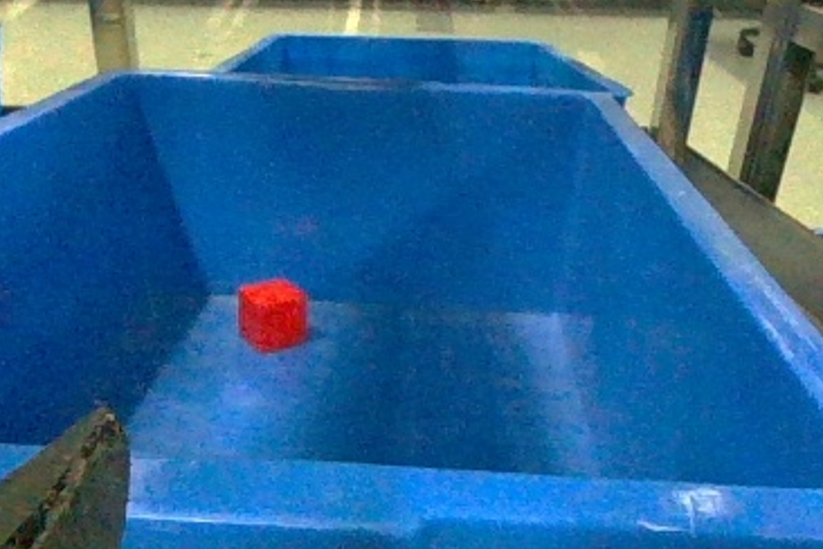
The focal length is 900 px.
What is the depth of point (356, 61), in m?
1.041
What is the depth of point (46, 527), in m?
0.078
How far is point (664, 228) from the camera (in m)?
0.401
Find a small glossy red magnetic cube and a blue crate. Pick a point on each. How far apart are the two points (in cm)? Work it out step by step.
Small glossy red magnetic cube: at (273, 304), depth ≈ 59.4 cm
Blue crate: at (498, 523), depth ≈ 18.2 cm
Difference in the image plane ≈ 11.6 cm
Depth difference = 59.4 − 18.2 = 41.2 cm
Distance = √(difference in the image plane² + depth difference²) = √(11.6² + 41.2²) = 42.8 cm
